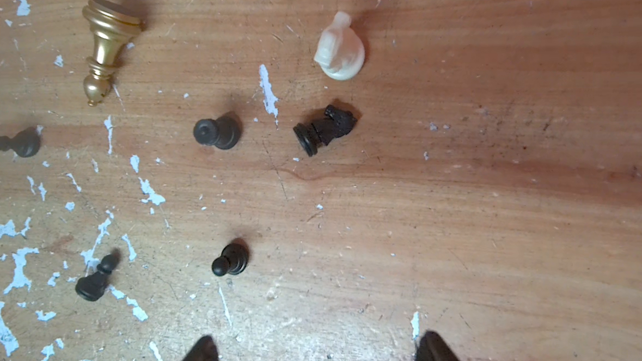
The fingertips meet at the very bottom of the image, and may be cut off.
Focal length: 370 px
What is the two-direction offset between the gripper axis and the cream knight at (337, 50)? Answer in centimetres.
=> right: 0.7 centimetres, up: 4.9 centimetres
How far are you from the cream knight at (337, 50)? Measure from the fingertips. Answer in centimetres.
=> roughly 11.9 centimetres
